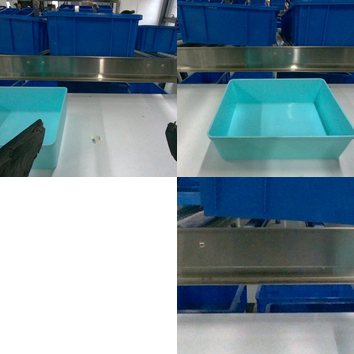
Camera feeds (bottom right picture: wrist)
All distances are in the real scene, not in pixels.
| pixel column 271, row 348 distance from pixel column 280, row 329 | 6 centimetres |
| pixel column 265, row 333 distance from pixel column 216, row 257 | 15 centimetres |
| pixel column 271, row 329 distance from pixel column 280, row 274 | 10 centimetres |
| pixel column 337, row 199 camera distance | 68 centimetres |
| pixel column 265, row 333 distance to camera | 60 centimetres |
